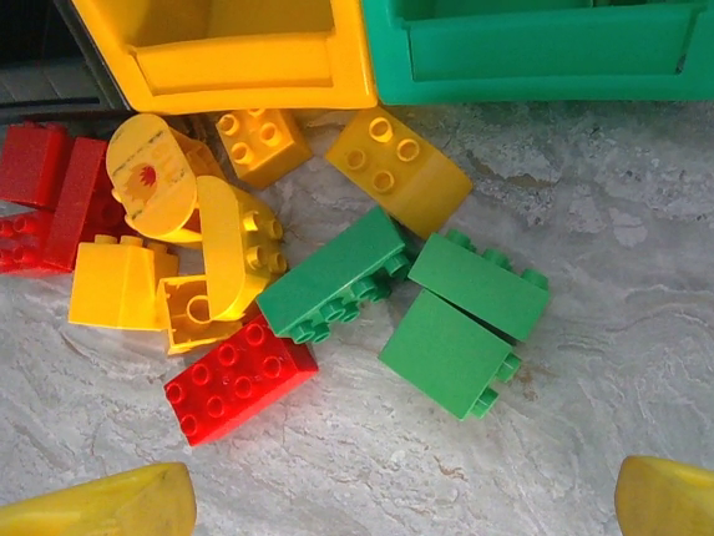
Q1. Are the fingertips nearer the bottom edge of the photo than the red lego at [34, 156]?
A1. yes

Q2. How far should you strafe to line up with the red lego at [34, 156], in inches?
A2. left: 7.3in

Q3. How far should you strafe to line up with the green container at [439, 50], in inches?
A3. right: 0.5in

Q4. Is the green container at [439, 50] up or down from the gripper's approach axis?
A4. up

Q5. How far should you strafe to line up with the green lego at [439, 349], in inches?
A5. right: 0.5in

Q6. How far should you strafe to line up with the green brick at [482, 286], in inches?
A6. right: 1.1in

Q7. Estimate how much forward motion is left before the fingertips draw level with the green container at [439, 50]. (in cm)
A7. 12.4cm

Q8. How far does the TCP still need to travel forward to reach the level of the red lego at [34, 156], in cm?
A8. 18.2cm

